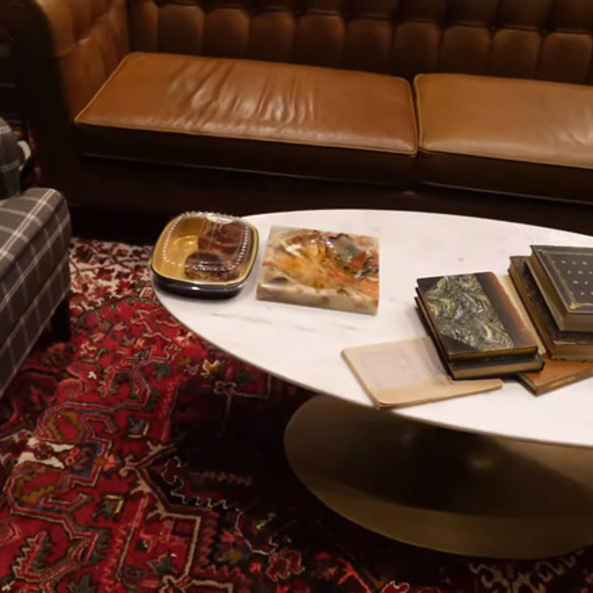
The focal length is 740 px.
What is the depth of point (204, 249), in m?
1.35
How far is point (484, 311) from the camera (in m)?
1.21
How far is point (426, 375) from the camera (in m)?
1.15
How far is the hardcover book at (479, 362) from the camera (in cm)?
115.0
